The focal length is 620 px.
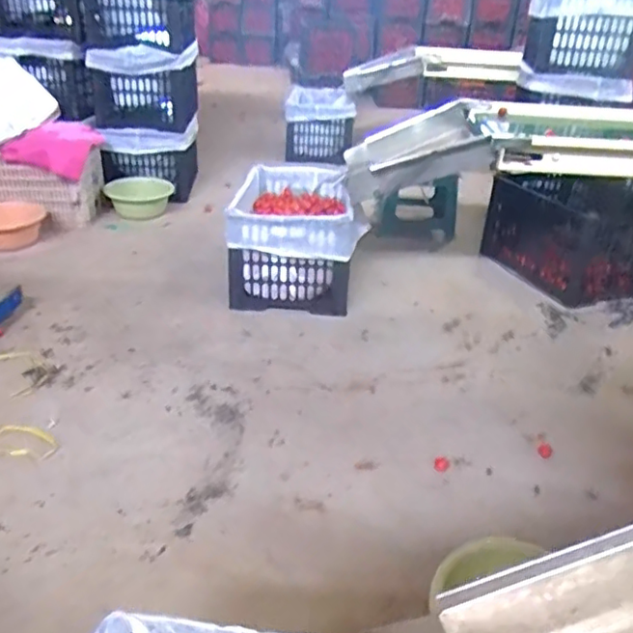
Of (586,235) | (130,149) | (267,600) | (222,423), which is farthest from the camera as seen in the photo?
(130,149)

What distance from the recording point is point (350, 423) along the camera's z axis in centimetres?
128.9

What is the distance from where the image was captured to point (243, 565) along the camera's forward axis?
97.6cm

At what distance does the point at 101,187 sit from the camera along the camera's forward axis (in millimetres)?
2285

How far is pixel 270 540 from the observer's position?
1.03m

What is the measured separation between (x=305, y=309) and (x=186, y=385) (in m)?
0.46

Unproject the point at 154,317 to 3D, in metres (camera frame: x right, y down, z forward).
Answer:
(-0.458, 0.004, 1.754)

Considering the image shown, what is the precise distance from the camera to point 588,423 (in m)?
1.35

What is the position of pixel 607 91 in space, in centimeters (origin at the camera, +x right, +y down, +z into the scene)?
(101.8, -78.8, 216.5)

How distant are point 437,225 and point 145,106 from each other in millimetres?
1180

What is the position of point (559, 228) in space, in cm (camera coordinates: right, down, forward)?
(65.4, -23.8, 166.8)

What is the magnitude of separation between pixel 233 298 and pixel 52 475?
28.41 inches

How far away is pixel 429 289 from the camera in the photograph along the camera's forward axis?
72.64 inches

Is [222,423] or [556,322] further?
[556,322]

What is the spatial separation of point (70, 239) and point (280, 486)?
1387mm

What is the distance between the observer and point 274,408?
4.491 feet

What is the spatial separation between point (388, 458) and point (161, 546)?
1.492 ft

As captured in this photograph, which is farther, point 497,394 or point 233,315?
point 233,315

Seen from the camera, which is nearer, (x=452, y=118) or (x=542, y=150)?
(x=542, y=150)

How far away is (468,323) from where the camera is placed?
5.609 ft

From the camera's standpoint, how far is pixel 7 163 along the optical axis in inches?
80.38

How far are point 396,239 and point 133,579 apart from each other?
166.5 centimetres

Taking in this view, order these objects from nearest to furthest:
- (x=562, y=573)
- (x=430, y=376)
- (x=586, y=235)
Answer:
(x=562, y=573) → (x=430, y=376) → (x=586, y=235)
